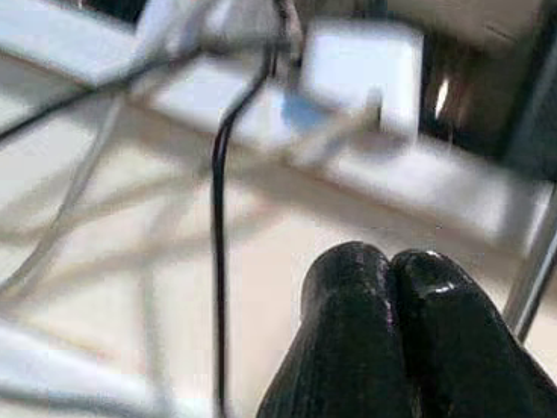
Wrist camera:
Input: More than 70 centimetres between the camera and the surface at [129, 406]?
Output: nope
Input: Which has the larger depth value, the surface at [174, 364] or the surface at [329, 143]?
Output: the surface at [174, 364]
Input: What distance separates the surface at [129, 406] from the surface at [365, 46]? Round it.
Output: about 27 centimetres
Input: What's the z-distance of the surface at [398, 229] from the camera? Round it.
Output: about 38 centimetres
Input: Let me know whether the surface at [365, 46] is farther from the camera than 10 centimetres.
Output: yep
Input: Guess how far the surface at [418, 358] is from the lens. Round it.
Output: about 7 centimetres
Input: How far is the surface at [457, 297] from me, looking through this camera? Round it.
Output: about 7 centimetres
